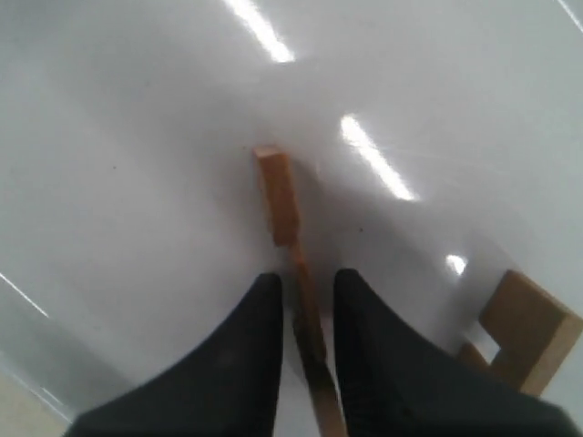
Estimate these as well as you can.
the spot at pixel (512, 34) vs the spot at pixel (359, 341) nearer camera: spot at pixel (359, 341)
depth reading for the spot at pixel (384, 105) (inches): 5
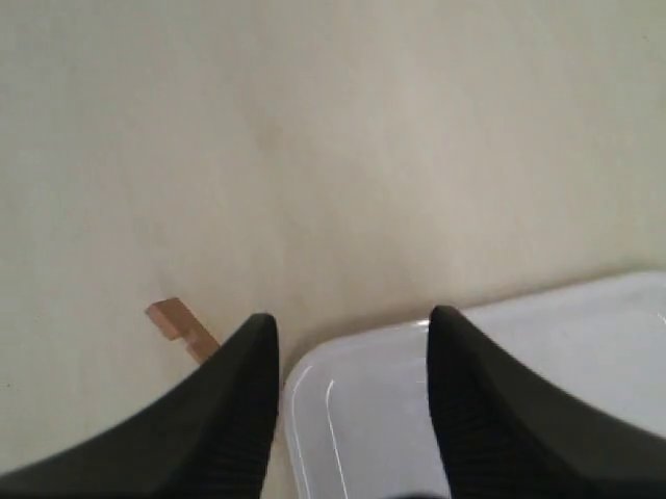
depth reading for the spot at pixel (336, 183) (inches): 10
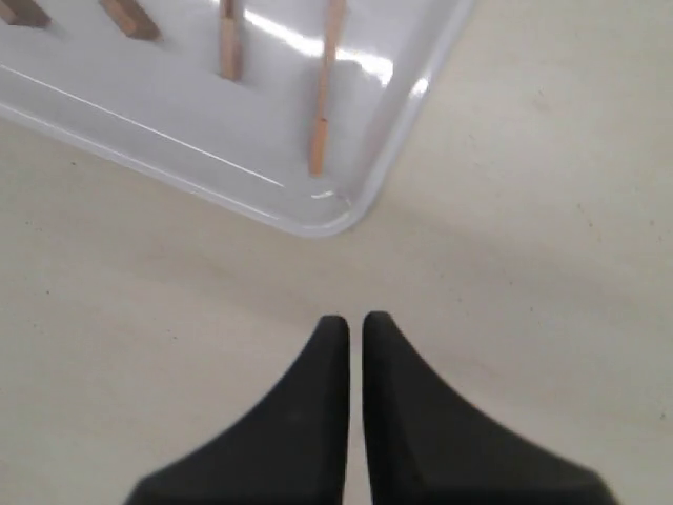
depth reading for the spot at pixel (593, 175) (inches): 10
